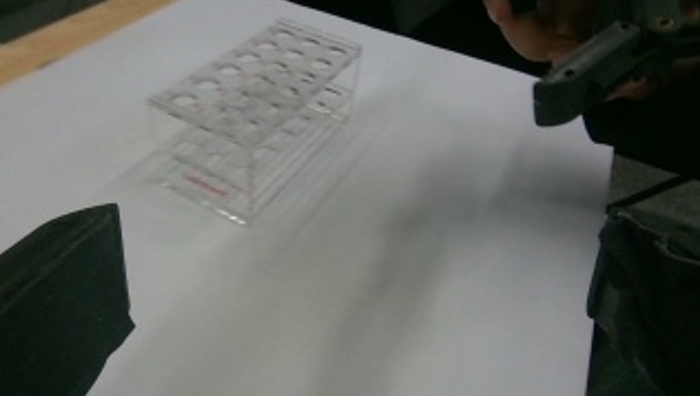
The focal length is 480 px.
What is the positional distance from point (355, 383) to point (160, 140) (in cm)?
24.6

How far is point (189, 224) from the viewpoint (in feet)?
1.059

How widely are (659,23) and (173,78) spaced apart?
1.276 ft

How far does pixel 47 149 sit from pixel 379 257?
0.876ft

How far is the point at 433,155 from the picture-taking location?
0.414 m

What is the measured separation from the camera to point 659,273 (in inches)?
3.04

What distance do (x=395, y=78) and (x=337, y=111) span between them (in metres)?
0.096

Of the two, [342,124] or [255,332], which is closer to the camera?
[255,332]

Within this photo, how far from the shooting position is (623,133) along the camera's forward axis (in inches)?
11.92

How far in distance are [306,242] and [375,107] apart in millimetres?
183

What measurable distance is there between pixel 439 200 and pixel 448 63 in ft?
0.729

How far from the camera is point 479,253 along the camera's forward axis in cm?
34.0

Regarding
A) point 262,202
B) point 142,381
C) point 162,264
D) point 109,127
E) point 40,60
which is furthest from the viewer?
point 40,60

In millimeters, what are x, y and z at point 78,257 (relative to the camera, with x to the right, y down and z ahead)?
(-42, 9, 71)

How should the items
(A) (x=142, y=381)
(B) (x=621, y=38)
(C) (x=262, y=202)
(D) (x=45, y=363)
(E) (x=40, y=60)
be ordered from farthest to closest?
(E) (x=40, y=60) > (C) (x=262, y=202) > (A) (x=142, y=381) > (B) (x=621, y=38) > (D) (x=45, y=363)

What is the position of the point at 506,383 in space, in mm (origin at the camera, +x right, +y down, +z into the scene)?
(86, 103, 271)

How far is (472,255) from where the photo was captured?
0.338 m

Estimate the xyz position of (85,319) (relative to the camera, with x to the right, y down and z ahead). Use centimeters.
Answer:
(-4.2, 1.9, 7.3)

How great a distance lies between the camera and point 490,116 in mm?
467

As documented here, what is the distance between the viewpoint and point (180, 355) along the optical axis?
0.255 m

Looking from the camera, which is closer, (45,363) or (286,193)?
(45,363)

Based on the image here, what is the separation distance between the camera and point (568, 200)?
1.286 feet

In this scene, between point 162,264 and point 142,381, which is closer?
point 142,381
